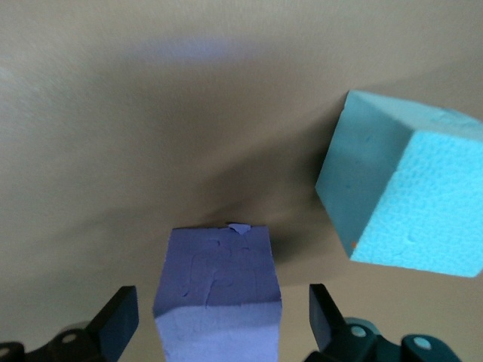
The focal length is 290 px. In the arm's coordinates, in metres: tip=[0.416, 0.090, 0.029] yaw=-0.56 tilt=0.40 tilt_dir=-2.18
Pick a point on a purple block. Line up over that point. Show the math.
Purple block: at (216, 309)
Where the gripper would land: (224, 288)
Gap right in the picture ~ -0.002 m
Gap up in the picture ~ 0.012 m (measured parallel to the ground, though from here the point appears below the landing spot)
Picture right, in the arm's axes = (cos(yaw), sin(yaw)) = (cos(-0.56), sin(-0.56)) = (0.847, -0.531)
Picture up, in the arm's axes = (-sin(yaw), cos(yaw)) = (0.531, 0.847)
Move = gap right * picture right + gap up * picture up = -0.002 * (0.847, -0.531) + 0.012 * (0.531, 0.847) = (0.005, 0.011) m
Target = tip + move = (0.416, 0.090) + (0.005, 0.011) = (0.421, 0.101) m
Distance to move = sqrt(0.005**2 + 0.011**2) = 0.012 m
Lined up before moving (within 0.02 m)? 0.012 < 0.02, so yes
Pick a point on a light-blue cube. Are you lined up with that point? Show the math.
Light-blue cube: at (400, 186)
Where the gripper would land: (224, 288)
Gap right in the picture ~ 0.067 m
Gap up in the picture ~ 0.080 m
Picture right, in the arm's axes = (cos(yaw), sin(yaw)) = (cos(-0.56), sin(-0.56)) = (0.847, -0.531)
Picture up, in the arm's axes = (-sin(yaw), cos(yaw)) = (0.531, 0.847)
Move = gap right * picture right + gap up * picture up = 0.067 * (0.847, -0.531) + 0.080 * (0.531, 0.847) = (0.099, 0.032) m
Target = tip + move = (0.416, 0.090) + (0.099, 0.032) = (0.515, 0.122) m
Distance to move = sqrt(0.099**2 + 0.032**2) = 0.104 m
Lined up (within 0.02 m)? 0.104 >= 0.02, so no
